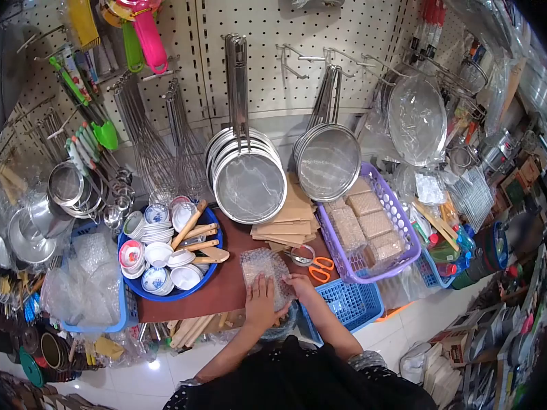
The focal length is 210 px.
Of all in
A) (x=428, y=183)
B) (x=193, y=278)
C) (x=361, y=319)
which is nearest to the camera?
(x=193, y=278)

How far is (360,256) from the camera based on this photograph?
704 millimetres

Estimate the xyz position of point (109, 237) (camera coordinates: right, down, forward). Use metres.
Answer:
(-0.551, 0.111, 0.545)

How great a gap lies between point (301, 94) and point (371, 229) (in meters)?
0.499

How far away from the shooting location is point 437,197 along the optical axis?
75.0 cm

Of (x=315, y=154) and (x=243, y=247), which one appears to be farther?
(x=243, y=247)

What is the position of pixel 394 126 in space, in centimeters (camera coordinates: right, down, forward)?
(35.6, -22.6, 50.8)

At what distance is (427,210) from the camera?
0.783m

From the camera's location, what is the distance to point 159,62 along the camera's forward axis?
20.7 cm

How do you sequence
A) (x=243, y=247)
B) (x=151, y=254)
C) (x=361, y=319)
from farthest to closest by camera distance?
(x=361, y=319) → (x=243, y=247) → (x=151, y=254)

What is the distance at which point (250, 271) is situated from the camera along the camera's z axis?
22.98 inches

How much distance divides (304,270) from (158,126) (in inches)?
24.67

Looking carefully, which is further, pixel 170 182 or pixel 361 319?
pixel 361 319

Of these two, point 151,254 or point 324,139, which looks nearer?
point 151,254

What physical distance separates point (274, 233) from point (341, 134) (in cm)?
35.1

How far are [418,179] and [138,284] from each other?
116.8 centimetres

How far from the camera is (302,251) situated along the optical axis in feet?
2.341

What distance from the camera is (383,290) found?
3.556 ft

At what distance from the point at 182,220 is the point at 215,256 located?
14.9 centimetres

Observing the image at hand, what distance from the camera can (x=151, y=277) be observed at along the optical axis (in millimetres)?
515

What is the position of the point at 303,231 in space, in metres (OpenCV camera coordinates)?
(0.091, 0.080, 0.628)

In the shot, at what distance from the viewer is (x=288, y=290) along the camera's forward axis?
57.4 centimetres

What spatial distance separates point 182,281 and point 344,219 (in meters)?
0.551
